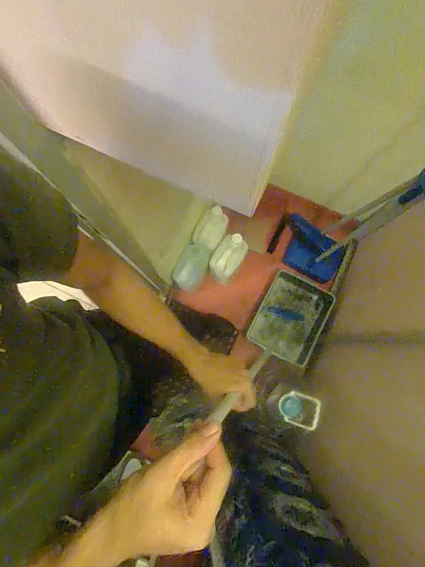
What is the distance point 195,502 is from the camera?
0.781 feet

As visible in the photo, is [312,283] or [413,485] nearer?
[413,485]

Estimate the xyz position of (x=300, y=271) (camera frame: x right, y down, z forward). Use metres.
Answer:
(0.479, -0.063, 1.590)

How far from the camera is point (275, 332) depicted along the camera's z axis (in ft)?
4.851

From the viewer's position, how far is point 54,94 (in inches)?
11.00

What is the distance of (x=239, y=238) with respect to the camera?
1301 millimetres

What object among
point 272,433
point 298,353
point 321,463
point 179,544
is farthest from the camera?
point 298,353

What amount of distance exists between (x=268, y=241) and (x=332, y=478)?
1121mm

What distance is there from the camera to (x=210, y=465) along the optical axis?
0.259 metres

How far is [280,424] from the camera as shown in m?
1.038

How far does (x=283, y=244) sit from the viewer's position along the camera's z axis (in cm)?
161.8

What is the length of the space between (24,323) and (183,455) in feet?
0.936

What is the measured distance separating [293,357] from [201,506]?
121.9cm

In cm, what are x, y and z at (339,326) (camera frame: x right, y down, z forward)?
(61.1, 20.7, 141.6)

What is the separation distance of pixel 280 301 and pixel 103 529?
139.9 cm

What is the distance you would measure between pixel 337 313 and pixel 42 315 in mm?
1372

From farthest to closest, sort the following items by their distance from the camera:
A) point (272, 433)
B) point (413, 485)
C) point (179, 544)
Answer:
point (272, 433)
point (413, 485)
point (179, 544)

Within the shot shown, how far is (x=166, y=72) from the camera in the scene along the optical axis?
0.661 feet

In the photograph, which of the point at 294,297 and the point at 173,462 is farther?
the point at 294,297

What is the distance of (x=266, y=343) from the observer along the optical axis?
1456mm

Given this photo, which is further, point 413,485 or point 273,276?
point 273,276

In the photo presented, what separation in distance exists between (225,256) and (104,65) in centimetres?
106.7

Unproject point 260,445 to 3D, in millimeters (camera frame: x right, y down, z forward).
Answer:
(161, 546, 994)
